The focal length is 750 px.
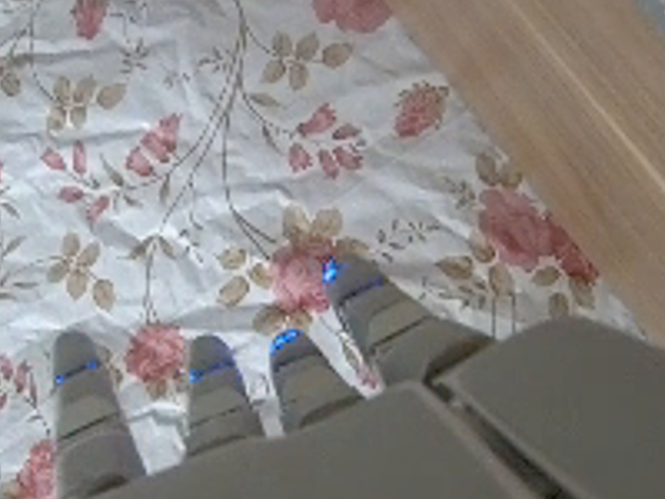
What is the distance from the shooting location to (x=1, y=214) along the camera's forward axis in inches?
22.64

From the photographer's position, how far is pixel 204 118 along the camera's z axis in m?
0.579

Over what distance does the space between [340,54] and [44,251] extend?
0.901ft

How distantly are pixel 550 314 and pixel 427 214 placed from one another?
108mm

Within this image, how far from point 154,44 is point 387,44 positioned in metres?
0.184

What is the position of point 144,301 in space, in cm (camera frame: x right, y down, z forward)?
(-14.7, 3.7, 56.1)

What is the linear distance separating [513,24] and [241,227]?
0.757ft

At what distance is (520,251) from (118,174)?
12.13 inches

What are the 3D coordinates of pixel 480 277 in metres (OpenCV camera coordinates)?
(0.101, 0.019, 0.568)

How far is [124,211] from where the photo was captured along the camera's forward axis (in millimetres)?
571

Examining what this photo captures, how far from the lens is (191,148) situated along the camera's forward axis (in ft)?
1.890

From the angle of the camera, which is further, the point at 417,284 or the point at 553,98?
the point at 417,284

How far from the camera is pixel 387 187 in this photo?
57.6 cm

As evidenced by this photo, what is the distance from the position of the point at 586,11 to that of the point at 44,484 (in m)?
0.446

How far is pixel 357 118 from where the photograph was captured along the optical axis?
0.586 meters

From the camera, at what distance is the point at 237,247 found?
0.563 meters

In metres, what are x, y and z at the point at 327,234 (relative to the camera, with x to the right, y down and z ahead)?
(-0.008, -0.010, 0.566)

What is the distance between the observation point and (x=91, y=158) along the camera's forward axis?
1.892 ft

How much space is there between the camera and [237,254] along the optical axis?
22.14 inches

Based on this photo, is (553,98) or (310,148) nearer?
(553,98)
